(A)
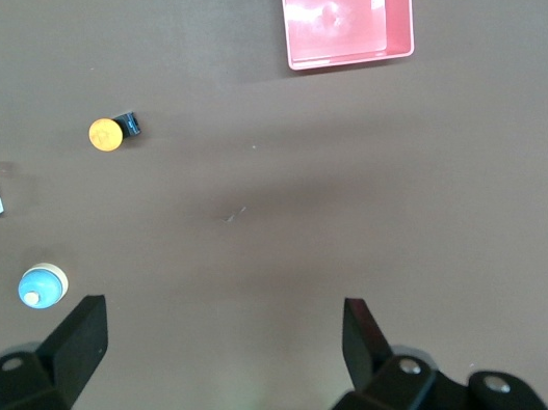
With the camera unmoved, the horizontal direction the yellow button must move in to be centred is right.
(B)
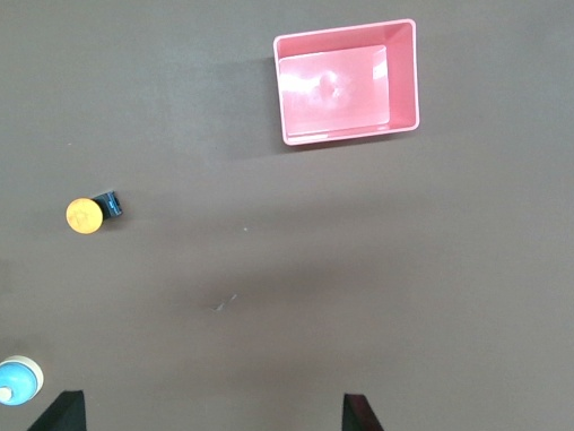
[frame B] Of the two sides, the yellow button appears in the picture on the left.
